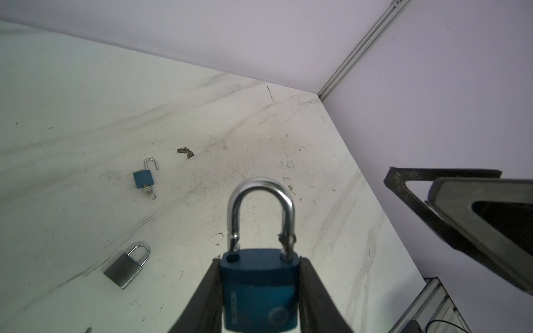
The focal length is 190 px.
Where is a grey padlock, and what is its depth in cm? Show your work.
Position in the image: (125, 268)
Edges: (121, 255), (139, 271)
Apparent span = sqrt((139 - 121)^2 + (271 - 255)^2) = 24 px
Actual span ≈ 3.1 cm
Distance from the camera = focal length * actual span / apparent span = 190 * 3.1 / 24 = 24.5 cm
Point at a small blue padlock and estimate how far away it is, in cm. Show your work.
Position in the image: (143, 178)
Edges: (143, 192), (147, 158)
Apparent span = sqrt((147 - 143)^2 + (192 - 158)^2) = 34 px
Actual span ≈ 6.0 cm
Distance from the camera = focal length * actual span / apparent span = 190 * 6.0 / 34 = 33.5 cm
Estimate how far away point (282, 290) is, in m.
0.09
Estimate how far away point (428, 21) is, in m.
0.55
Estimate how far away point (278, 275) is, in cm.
8.5
